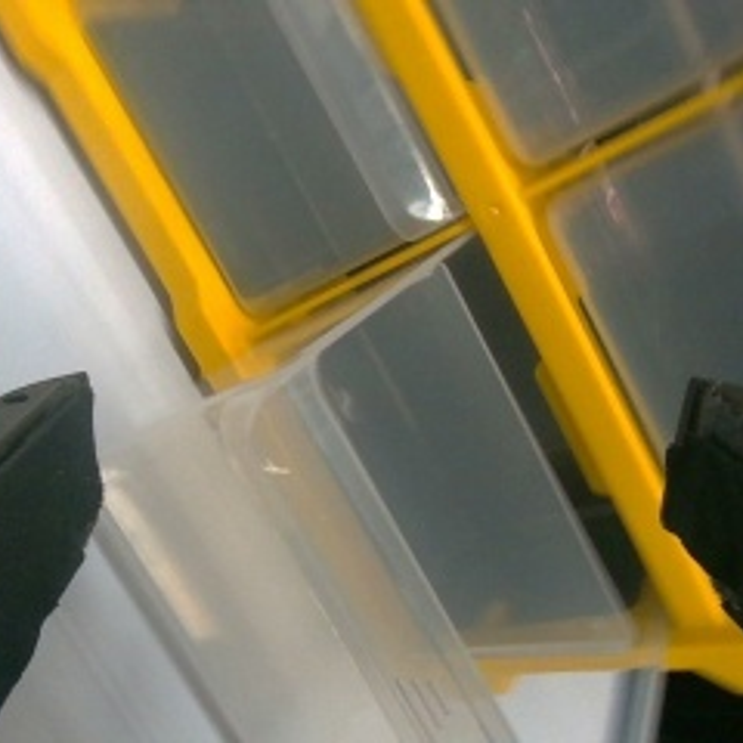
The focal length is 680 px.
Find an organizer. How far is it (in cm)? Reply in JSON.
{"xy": [351, 549], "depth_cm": 10.8}
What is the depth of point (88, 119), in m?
0.203
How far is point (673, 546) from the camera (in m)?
0.168
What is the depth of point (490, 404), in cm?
16.9
